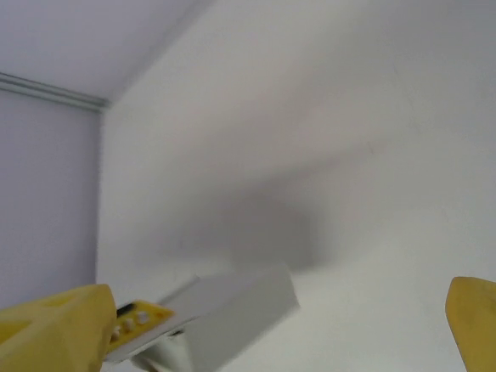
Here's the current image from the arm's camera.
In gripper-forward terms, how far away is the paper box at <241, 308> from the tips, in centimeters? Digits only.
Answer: 9.3
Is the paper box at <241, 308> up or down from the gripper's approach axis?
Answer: down
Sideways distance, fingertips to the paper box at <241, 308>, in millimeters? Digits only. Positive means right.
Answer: -23
